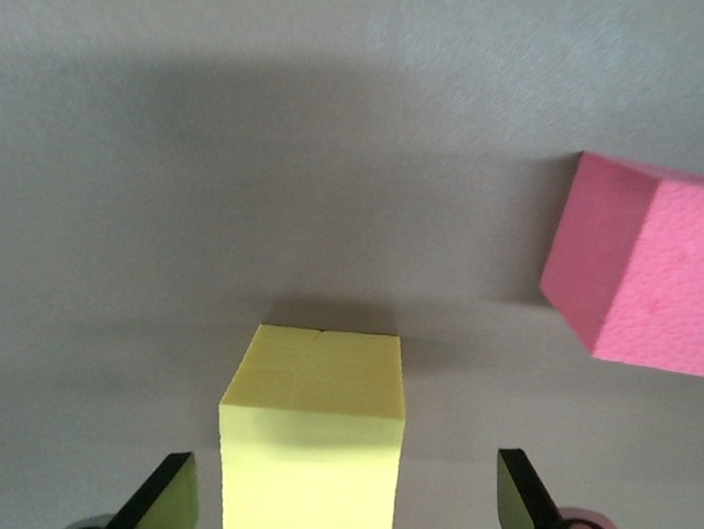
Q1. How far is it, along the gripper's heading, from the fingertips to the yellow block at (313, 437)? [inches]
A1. 0.3 in.

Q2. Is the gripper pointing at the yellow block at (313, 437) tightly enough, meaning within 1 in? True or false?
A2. True.

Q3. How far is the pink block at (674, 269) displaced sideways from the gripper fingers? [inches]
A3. Right 3.9 in.

